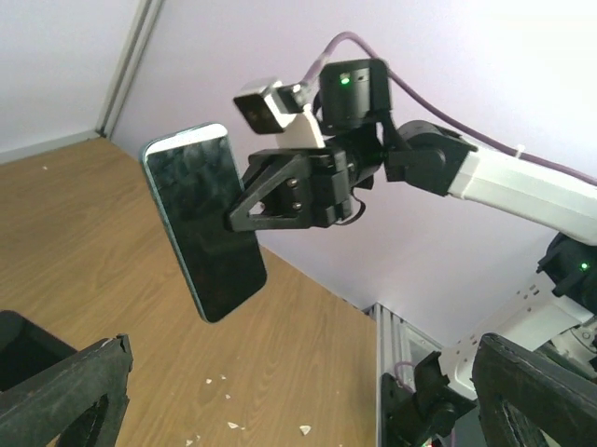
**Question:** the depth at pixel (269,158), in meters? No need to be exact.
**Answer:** 0.32 meters

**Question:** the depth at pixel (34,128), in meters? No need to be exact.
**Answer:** 0.61 meters

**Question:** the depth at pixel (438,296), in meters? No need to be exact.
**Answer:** 0.83 meters

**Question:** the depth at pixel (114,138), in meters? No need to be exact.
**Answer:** 0.81 meters

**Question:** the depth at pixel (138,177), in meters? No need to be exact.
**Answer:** 0.71 meters

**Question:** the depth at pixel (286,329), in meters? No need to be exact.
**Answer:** 0.63 meters

